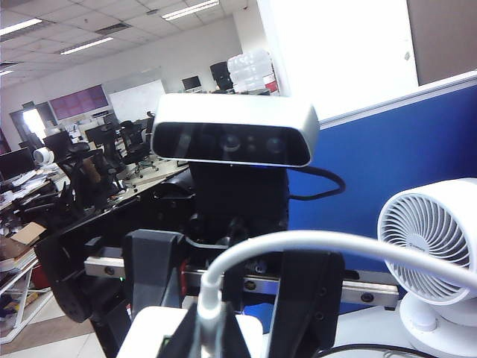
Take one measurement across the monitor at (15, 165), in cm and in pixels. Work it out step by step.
Real size ~ 27.8 cm
Edges: (11, 151), (19, 175)
Size in the image = sqrt((19 - 11)**2 + (175 - 151)**2) = 25 px
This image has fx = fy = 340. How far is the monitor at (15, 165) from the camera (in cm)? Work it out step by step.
Depth = focal length * real size / size in the image = 340 * 27.8 / 25 = 378.1 cm
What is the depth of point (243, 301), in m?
0.192
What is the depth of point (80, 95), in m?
5.982
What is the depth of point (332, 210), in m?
0.701
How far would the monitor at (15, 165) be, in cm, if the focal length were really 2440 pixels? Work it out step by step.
Depth = focal length * real size / size in the image = 2440 * 27.8 / 25 = 2713.3 cm
